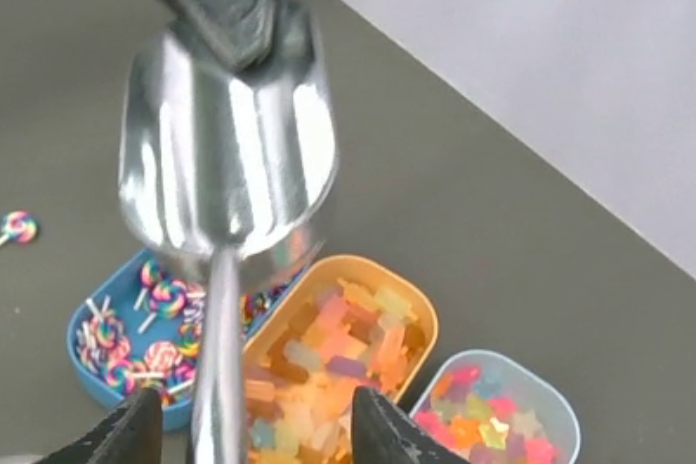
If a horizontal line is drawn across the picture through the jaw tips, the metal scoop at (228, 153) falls above it.
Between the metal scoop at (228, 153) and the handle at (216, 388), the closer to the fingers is the handle.
